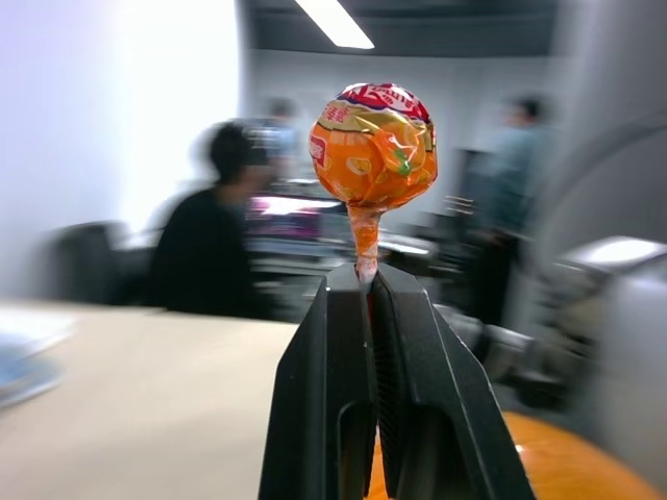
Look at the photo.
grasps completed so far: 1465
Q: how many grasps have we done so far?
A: 1465 grasps have been completed so far.
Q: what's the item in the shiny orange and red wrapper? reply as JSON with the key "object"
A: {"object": "lollipop"}
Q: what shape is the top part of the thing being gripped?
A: round, like a ball
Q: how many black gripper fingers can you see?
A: There are two black gripper fingers.
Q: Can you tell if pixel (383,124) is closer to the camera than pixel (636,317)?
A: yep
